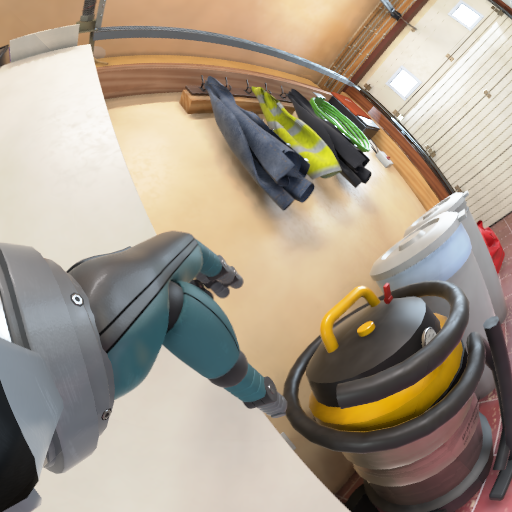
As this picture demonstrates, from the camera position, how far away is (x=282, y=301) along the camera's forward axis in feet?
2.552

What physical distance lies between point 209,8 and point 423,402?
7.660 ft

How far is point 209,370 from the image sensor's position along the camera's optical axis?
0.305ft

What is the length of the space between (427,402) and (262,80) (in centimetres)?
186.8

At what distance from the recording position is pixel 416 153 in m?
1.902

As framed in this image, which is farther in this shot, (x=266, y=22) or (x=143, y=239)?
(x=266, y=22)

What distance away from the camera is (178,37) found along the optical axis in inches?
32.10

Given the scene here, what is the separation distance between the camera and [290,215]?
987 millimetres

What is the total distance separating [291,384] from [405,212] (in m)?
1.789

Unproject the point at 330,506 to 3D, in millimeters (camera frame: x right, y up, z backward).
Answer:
(108, -365, -185)

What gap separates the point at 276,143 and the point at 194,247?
845 millimetres

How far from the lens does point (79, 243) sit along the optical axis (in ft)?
0.747

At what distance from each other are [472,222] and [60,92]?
1.472 meters

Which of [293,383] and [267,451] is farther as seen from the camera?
[293,383]

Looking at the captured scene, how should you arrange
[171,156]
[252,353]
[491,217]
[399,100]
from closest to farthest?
[252,353], [171,156], [491,217], [399,100]

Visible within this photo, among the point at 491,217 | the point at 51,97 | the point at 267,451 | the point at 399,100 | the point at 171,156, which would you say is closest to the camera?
the point at 267,451

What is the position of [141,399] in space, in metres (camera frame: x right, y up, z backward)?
(-0.117, -0.147, -0.188)

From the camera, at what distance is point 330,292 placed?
888 millimetres

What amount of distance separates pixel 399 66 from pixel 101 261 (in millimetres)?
3048

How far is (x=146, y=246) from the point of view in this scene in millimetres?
93

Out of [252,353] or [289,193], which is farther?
[289,193]

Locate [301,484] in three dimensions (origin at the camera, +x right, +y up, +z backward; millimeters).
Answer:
(59, -298, -197)

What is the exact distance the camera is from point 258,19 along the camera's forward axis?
1.302 m
